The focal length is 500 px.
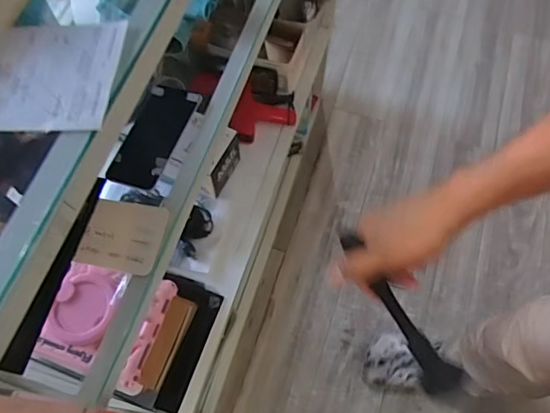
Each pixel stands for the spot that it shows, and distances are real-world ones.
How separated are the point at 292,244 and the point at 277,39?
1.628 feet

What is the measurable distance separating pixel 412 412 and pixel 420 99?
32.98 inches

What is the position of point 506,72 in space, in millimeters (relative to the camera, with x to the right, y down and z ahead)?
(674, -390, 1448)

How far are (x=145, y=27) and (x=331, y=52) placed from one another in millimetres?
1107

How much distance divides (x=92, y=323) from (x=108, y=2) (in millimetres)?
482

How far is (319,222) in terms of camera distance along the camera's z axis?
4.152ft

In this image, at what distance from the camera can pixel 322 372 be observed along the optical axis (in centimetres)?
111.3

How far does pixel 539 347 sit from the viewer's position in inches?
26.81

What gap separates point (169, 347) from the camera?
80.0 cm

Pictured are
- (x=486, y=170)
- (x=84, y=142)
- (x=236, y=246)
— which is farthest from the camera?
(x=236, y=246)

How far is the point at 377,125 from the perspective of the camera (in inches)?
54.40

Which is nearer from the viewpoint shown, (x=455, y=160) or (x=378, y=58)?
(x=455, y=160)

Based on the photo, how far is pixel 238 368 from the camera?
1.105 meters

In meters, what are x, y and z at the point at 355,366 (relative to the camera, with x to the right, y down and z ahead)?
(0.182, 0.359, 1.118)

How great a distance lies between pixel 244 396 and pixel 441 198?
0.804 metres

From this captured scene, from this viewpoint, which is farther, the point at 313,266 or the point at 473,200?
the point at 313,266

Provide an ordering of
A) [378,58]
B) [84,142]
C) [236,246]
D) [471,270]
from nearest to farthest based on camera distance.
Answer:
[84,142]
[236,246]
[471,270]
[378,58]

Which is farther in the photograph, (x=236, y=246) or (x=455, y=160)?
(x=455, y=160)

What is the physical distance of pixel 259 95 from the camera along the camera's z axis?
1.027 m

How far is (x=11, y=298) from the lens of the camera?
1.047 feet

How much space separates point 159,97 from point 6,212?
0.241m

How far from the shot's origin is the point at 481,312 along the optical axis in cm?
116.9

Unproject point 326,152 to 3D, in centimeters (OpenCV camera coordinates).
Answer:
(13.7, -14.4, 131.7)
